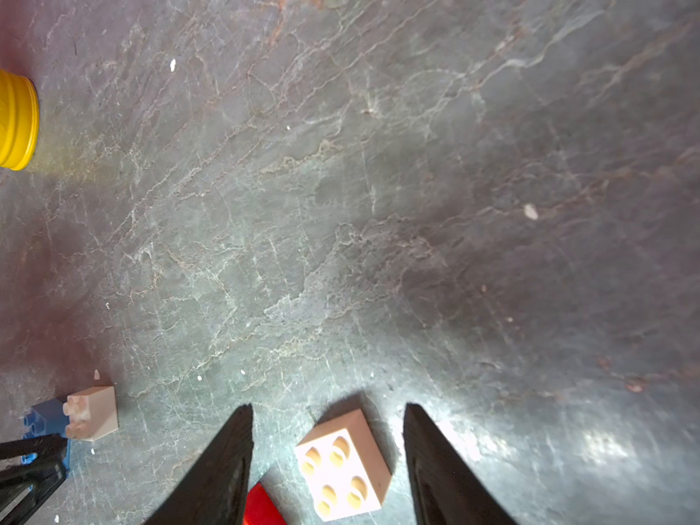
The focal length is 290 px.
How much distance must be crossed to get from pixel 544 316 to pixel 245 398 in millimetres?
159

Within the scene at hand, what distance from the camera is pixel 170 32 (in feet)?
0.64

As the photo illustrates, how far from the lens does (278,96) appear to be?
0.16m

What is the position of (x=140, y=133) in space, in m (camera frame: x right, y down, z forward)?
(-0.159, -0.091, 0.208)

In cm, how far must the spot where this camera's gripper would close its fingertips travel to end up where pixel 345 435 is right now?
4.2

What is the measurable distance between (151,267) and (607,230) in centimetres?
25.6

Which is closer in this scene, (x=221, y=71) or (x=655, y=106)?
(x=655, y=106)

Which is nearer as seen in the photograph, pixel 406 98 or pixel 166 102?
pixel 406 98

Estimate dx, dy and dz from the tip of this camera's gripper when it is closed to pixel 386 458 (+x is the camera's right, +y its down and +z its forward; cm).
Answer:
(2.5, 3.8, 4.9)

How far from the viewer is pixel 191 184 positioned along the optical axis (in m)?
0.19

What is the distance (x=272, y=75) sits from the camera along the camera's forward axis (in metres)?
0.16

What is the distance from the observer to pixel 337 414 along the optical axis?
0.503 ft

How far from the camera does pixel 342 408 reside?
152 millimetres

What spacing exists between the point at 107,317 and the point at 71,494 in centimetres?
17.0

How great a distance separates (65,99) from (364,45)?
292mm

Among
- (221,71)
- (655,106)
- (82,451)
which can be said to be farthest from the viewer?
(82,451)

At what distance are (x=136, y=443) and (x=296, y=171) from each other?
23.1 cm

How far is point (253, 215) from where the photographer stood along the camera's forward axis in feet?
0.56

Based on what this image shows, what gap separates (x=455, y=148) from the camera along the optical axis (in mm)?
130

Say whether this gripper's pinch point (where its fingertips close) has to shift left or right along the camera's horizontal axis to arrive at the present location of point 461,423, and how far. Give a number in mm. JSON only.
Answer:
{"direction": "right", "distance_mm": 55}

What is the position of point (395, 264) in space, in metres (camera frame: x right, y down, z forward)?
(0.021, 0.000, 0.141)

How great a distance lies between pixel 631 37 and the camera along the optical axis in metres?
0.11

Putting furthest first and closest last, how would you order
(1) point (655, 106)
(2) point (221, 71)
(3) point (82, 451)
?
(3) point (82, 451), (2) point (221, 71), (1) point (655, 106)

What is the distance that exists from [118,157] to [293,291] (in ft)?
0.62

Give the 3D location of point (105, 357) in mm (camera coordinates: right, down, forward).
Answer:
(-205, 74, 230)

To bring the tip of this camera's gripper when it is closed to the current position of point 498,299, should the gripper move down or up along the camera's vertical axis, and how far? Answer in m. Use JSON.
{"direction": "up", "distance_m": 0.036}

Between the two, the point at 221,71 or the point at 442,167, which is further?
the point at 221,71
